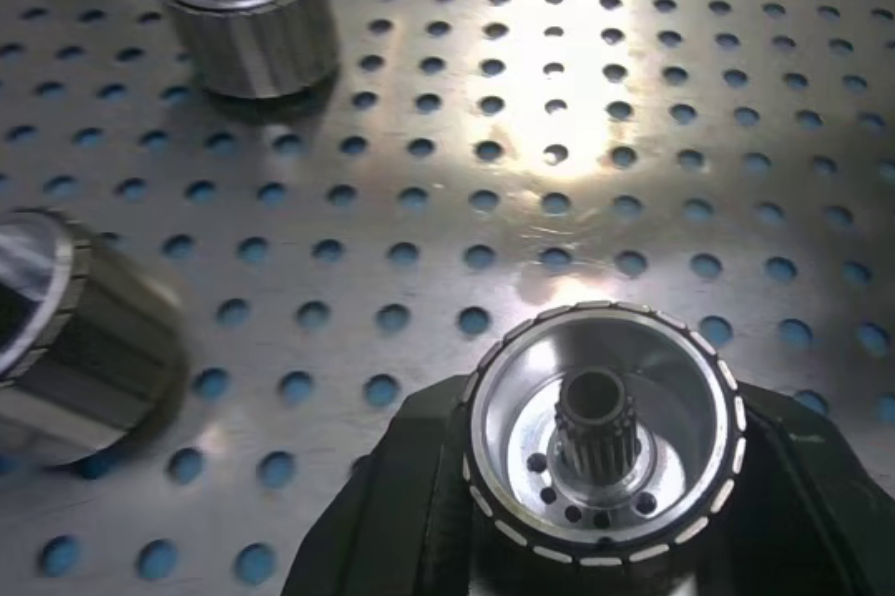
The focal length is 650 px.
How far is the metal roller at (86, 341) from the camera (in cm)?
9.9
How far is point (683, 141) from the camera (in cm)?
14.4
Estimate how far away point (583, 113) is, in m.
0.15
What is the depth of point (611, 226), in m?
0.13
